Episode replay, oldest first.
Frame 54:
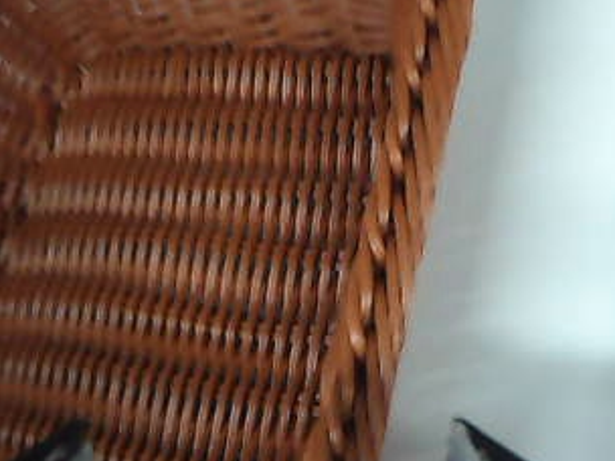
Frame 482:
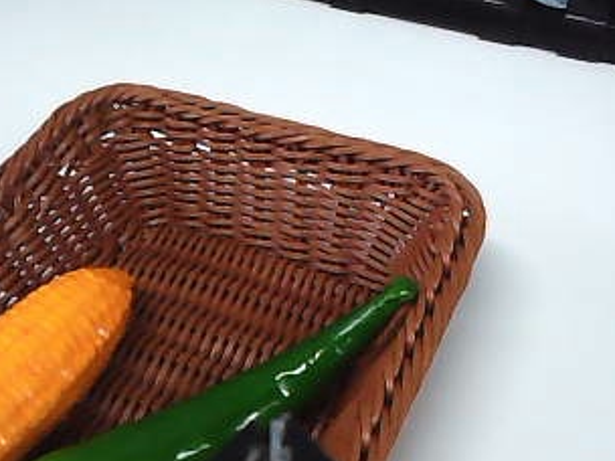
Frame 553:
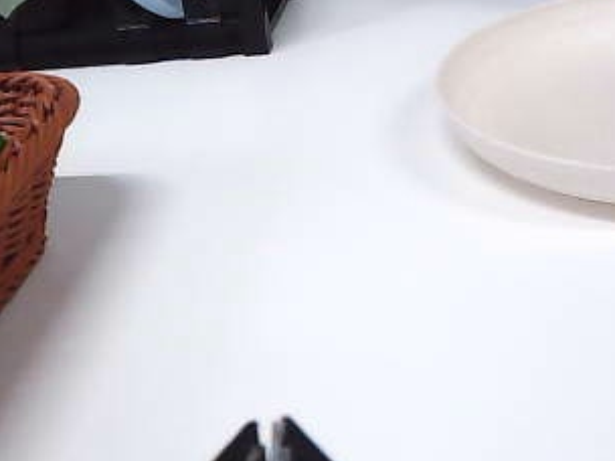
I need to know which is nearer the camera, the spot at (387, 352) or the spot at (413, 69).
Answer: The spot at (387, 352), I think.
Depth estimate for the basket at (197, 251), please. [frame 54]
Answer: Looks like 11.0 in.
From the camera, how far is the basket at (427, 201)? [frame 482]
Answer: I'd estimate 14.5 in.
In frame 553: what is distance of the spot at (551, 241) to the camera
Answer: Its depth is about 14.0 in.
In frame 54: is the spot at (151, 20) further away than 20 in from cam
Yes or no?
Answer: No
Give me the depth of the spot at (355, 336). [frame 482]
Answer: It's roughly 12.9 in from the lens.
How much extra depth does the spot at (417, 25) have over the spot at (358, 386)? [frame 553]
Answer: Approximately 11.2 in.
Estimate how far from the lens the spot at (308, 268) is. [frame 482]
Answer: Its depth is about 16.1 in.
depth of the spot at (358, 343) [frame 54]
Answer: Looks like 7.6 in.
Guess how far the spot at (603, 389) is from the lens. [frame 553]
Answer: 11.1 in.
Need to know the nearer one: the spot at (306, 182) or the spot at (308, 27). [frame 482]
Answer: The spot at (306, 182), by the look of it.
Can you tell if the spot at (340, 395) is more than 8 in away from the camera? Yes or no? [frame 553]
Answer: Yes
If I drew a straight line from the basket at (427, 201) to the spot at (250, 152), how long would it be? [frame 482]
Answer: Roughly 3.2 in.
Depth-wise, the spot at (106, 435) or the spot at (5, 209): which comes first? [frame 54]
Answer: Pretty sure it's the spot at (106, 435).
